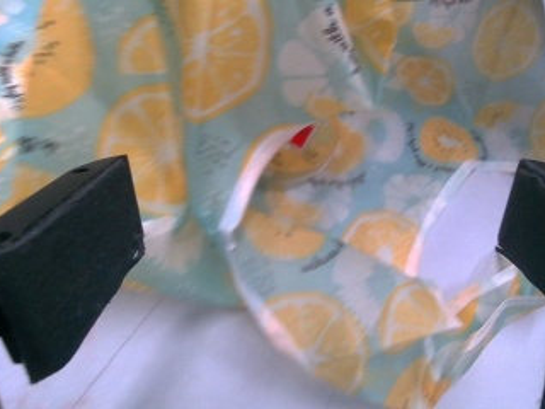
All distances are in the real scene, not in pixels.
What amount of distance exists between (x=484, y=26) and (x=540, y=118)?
0.252ft

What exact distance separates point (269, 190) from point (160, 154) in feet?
0.263

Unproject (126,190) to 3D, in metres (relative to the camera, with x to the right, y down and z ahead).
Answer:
(-0.031, -0.003, 0.082)

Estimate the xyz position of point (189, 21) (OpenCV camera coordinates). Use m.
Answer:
(-0.027, -0.061, 0.124)

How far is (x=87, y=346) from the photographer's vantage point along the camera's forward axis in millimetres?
161

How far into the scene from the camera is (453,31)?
0.276 m

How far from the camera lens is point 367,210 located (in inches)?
8.67

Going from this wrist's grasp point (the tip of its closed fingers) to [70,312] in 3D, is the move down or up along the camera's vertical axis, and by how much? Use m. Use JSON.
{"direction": "down", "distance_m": 0.024}

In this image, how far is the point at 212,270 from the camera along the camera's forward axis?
165 millimetres

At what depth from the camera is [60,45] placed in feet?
0.404

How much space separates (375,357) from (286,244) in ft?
0.200

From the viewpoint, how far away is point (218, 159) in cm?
14.6

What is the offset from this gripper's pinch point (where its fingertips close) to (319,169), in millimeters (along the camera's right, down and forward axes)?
(16, -16, 109)

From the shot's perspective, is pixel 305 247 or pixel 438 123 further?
pixel 438 123

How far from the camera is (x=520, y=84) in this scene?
247mm

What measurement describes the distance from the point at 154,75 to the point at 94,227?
0.249ft

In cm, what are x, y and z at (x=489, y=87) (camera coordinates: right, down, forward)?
(16.1, -8.7, 26.4)

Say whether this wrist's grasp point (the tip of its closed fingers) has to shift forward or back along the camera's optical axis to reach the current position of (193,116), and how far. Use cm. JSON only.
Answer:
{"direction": "forward", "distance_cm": 3.1}

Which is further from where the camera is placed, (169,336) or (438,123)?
(438,123)

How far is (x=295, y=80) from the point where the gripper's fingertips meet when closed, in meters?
0.054

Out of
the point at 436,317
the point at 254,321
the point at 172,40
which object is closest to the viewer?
the point at 172,40

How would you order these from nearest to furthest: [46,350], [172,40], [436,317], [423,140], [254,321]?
[46,350] < [172,40] < [436,317] < [254,321] < [423,140]

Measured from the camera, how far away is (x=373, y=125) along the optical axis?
9.80 inches

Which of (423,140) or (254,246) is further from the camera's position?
(423,140)

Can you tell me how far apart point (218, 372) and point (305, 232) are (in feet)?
0.245

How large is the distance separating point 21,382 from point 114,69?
0.410ft

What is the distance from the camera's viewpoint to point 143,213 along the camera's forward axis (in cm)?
14.5
